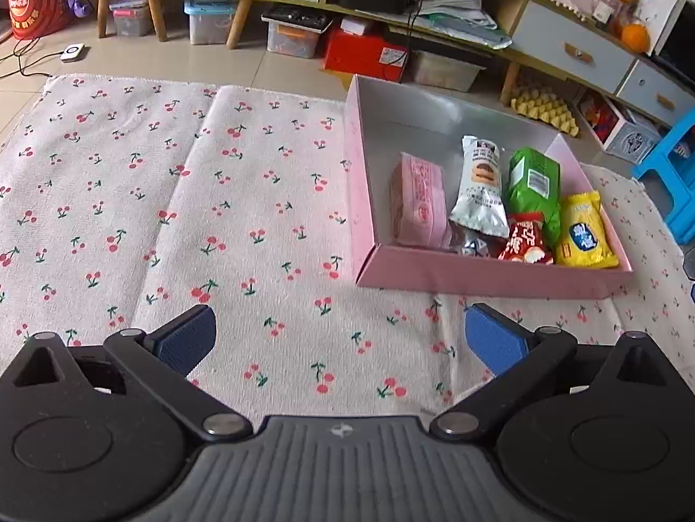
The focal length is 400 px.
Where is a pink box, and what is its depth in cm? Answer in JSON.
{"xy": [450, 273], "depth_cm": 24.9}
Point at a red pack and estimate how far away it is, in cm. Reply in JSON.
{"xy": [525, 240], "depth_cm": 27.3}
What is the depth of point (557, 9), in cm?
88.3
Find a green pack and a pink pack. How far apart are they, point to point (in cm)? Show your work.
Green pack: pixel (532, 186), depth: about 30.6 cm
Pink pack: pixel (417, 201), depth: about 28.0 cm
Gap in the image plane: about 10.8 cm
Depth gap = 30.6 - 28.0 = 2.6 cm
Straight-line distance = sqrt(gap in the image plane^2 + depth gap^2) = sqrt(10.8^2 + 2.6^2) = 11.1 cm
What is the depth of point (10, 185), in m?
0.23
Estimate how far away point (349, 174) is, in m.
0.31
